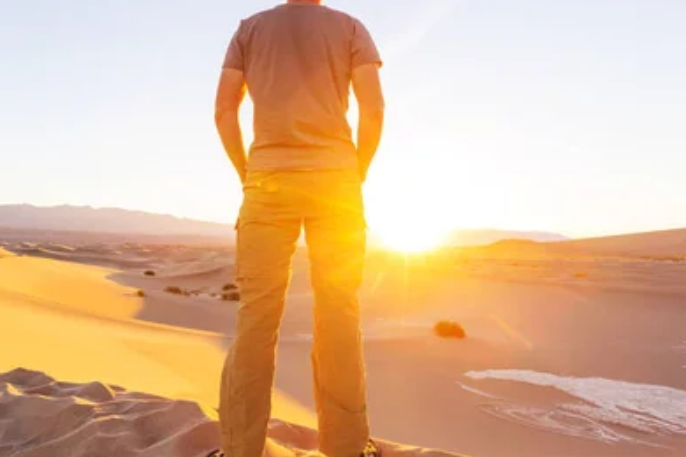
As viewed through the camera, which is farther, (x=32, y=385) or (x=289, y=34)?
(x=32, y=385)

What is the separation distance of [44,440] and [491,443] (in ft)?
13.4

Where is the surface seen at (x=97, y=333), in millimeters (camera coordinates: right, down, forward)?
(-3971, 1683, 9617)

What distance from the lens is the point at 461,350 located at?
33.8 ft

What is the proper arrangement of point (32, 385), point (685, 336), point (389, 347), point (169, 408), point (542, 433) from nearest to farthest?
point (169, 408) → point (32, 385) → point (542, 433) → point (389, 347) → point (685, 336)

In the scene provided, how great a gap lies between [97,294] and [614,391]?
1285 centimetres

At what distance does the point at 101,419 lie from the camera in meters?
3.42

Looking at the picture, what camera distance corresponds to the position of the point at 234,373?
283 cm

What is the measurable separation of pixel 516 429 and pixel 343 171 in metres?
4.51

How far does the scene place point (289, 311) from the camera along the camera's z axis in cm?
1486

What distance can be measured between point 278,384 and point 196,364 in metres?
1.22

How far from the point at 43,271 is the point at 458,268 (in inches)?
767

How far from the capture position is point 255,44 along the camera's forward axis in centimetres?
299

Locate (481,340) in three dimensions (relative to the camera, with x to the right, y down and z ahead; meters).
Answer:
(2.61, 2.11, 11.60)

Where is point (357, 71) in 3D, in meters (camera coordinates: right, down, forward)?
(0.07, -0.79, 2.96)

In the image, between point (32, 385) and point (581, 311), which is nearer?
point (32, 385)

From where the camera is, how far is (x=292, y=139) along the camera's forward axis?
2.86m

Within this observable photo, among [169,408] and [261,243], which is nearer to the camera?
[261,243]

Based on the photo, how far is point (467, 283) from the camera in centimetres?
2177

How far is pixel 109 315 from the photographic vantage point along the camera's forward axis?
12.6 metres

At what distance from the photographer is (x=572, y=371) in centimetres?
923

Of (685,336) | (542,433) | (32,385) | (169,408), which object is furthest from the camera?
(685,336)

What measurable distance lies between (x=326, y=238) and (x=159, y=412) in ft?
5.25
